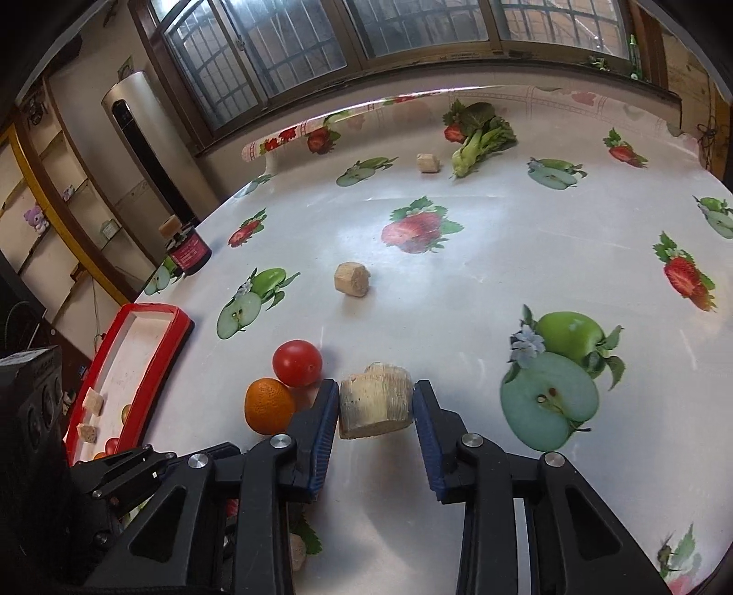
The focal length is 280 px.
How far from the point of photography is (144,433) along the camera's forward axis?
0.643ft

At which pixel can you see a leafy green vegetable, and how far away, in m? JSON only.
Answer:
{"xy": [479, 142], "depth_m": 0.287}

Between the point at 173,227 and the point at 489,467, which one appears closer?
the point at 489,467

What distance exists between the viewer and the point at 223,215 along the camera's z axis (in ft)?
1.524

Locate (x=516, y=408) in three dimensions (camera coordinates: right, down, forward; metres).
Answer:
(0.076, 0.050, 0.132)

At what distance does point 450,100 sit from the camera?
335 mm

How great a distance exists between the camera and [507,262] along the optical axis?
193 mm

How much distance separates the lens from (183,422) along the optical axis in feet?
0.635

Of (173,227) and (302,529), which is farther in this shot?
(173,227)

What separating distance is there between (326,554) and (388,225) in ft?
0.884

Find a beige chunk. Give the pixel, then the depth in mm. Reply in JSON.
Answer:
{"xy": [374, 404], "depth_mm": 115}

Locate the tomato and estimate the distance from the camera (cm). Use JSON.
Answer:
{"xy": [297, 362], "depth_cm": 16.2}

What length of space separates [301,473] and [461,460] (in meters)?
0.046

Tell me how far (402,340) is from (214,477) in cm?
13.9

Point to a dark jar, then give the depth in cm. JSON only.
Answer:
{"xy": [188, 249], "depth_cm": 33.9}

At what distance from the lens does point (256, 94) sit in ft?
3.777

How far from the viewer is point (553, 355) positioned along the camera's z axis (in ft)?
0.461

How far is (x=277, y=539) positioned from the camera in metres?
0.043

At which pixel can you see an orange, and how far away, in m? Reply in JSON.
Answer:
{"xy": [268, 404], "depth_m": 0.147}

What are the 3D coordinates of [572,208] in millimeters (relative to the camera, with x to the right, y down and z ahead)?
(190, -102, 206)

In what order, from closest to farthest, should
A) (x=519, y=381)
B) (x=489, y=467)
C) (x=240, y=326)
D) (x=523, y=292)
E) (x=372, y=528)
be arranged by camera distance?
(x=489, y=467)
(x=372, y=528)
(x=519, y=381)
(x=523, y=292)
(x=240, y=326)

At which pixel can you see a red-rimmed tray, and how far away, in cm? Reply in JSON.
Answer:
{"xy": [151, 361], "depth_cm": 21.3}

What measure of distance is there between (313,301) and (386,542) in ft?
0.602
